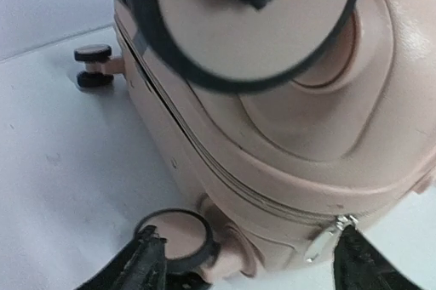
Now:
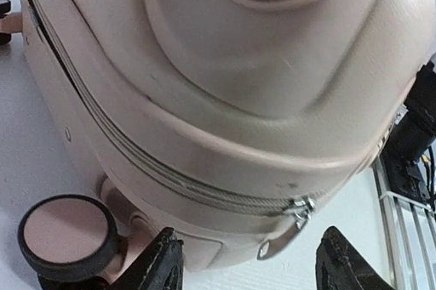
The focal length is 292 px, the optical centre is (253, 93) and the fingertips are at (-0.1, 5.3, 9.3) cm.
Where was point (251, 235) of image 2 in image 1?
[311, 240]
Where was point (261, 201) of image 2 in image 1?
[318, 216]
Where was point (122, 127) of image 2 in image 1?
[222, 164]
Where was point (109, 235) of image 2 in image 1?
[207, 240]
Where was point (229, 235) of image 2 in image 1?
[296, 240]
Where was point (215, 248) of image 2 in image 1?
[287, 251]
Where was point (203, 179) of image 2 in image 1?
[277, 199]
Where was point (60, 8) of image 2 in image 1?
[166, 73]
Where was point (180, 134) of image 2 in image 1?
[261, 170]
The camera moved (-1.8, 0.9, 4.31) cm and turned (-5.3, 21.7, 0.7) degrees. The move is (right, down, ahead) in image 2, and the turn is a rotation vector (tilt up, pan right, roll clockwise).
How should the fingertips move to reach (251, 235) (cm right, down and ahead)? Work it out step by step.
In image 1: (311, 240)
Lens distortion: too large to triangulate
Depth ≈ 10.9 cm
Right of the camera ≈ -0.1 cm
Down from the camera ≈ 5.8 cm
Offset = (right, down, depth) - fingertips = (-0.1, 5.8, 10.9) - (-0.1, 5.3, 9.3) = (0.0, 0.5, 1.6) cm
Between the fingers? maybe
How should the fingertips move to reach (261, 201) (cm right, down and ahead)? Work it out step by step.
In image 1: (318, 216)
Lens distortion: too large to triangulate
Depth ≈ 9.7 cm
Right of the camera ≈ 0.3 cm
Down from the camera ≈ 3.8 cm
Offset = (right, down, depth) - fingertips = (0.3, 3.8, 9.7) - (-0.1, 5.3, 9.3) = (0.4, -1.5, 0.4) cm
Between the fingers? maybe
